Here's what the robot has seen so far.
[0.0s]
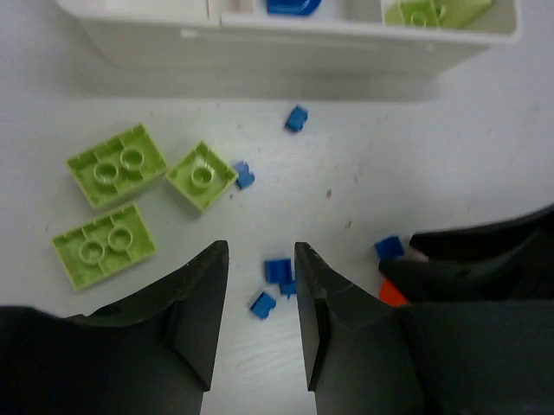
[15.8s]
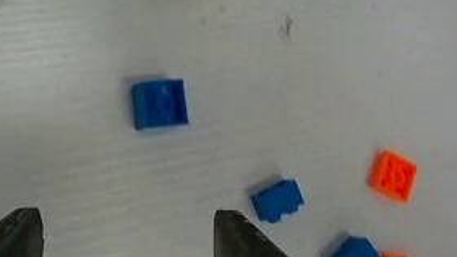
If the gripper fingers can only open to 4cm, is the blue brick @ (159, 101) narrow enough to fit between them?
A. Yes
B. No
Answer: A
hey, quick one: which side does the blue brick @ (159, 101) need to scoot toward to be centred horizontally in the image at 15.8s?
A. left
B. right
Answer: B
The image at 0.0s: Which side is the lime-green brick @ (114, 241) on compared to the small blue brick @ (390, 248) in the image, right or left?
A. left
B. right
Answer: A
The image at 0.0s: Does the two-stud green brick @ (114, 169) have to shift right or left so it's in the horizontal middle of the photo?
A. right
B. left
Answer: A
